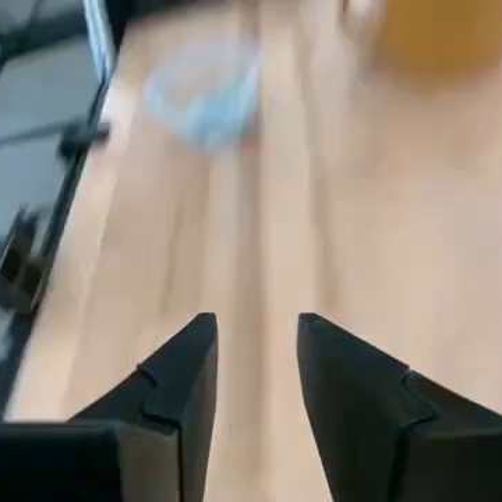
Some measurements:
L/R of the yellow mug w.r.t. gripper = right
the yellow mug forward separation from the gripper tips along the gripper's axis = 27.9 centimetres
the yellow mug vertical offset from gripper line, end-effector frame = 9.1 centimetres up
